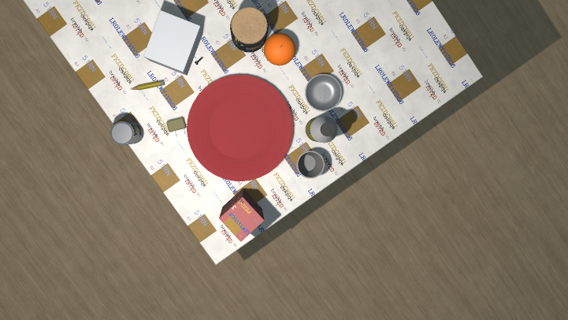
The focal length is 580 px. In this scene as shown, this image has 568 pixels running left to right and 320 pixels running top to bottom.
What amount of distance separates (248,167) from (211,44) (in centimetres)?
31.3

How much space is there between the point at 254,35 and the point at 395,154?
1.15 metres

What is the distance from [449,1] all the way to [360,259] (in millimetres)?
1055

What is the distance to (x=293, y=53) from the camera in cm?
138.9

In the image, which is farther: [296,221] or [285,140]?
[296,221]

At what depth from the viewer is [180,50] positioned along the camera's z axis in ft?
4.37

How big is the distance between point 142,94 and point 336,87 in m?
0.47

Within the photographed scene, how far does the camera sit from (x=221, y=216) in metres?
1.25

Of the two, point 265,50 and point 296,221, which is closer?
point 265,50

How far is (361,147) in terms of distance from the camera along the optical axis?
146.5 cm

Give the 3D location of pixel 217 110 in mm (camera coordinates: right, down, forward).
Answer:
(-162, -121, 1433)

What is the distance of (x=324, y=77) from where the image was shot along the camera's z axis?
1437 mm

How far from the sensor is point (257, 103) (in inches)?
56.62

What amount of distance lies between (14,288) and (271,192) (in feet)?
4.45

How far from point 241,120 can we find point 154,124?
0.700 ft

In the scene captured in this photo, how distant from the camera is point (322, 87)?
1.45 metres

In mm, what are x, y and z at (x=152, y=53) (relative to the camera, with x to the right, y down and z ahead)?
(-300, -242, 1328)

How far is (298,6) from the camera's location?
4.713ft

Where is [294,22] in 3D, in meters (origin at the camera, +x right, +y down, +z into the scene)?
(0.025, -0.335, 1.438)

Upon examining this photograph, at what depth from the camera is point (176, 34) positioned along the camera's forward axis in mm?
1329

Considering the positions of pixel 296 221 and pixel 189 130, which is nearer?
pixel 189 130
